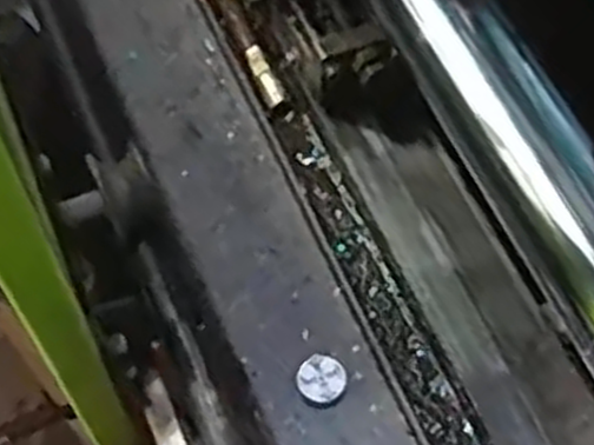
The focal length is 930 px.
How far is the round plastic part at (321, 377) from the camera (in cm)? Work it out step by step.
Opposite edges: (321, 353), (321, 408)
Real span: about 3.3 cm
Apparent span = 408 - 353 = 55 px
Distance = focal length * real span / apparent span = 930 * 3.3 / 55 = 55.8 cm
